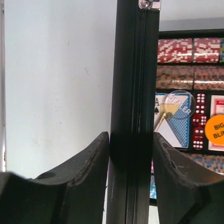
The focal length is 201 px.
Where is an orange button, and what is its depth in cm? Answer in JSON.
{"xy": [220, 129], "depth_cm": 32.1}
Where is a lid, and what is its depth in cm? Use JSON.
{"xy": [132, 70], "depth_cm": 13.5}
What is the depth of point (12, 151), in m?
0.454
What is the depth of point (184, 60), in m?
0.327
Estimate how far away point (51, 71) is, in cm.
42.8
